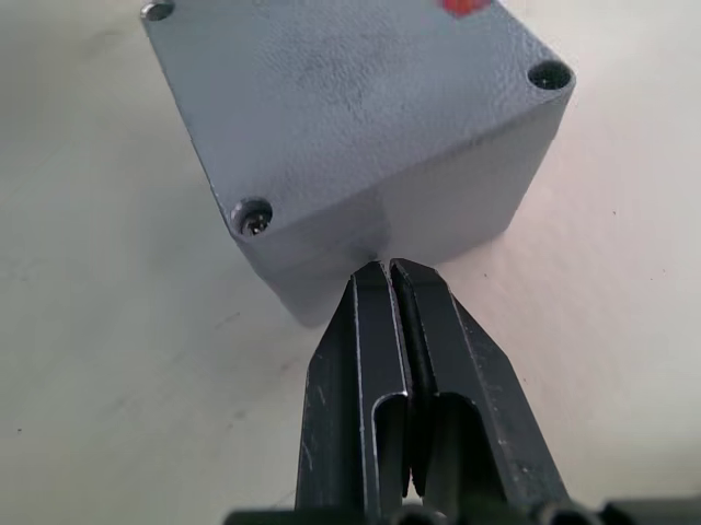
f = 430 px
Please give distance of the spot at pixel (321, 281) from the spot at pixel (237, 101).
a: 4.2 centimetres
b: 3.0 centimetres

a: 4.2 centimetres

How far does the spot at pixel (256, 181) lie from the point of view of this shot?
a: 13.8 centimetres
b: 7.6 centimetres
c: 4.2 centimetres
d: 2.3 centimetres

b: 7.6 centimetres

Work out how far the spot at pixel (438, 317) is from the camera's viewpoint.
a: 7.2 centimetres
b: 3.5 centimetres

a: 7.2 centimetres

In this picture, how far from the camera is the spot at pixel (321, 281)?
a: 9.7 centimetres
b: 20.8 centimetres

a: 9.7 centimetres

Estimate how far from the lens the spot at pixel (237, 101) is.
a: 5.6 centimetres
b: 8.8 centimetres
c: 13.8 centimetres
d: 21.5 centimetres

b: 8.8 centimetres

Depth estimate for the spot at pixel (287, 153), please.
a: 16.8 centimetres
b: 7.9 centimetres
c: 11.5 centimetres
d: 24.6 centimetres

b: 7.9 centimetres

is the spot at pixel (30, 267) more distant from the lens than the spot at pixel (506, 170)
a: Yes
b: No

a: Yes

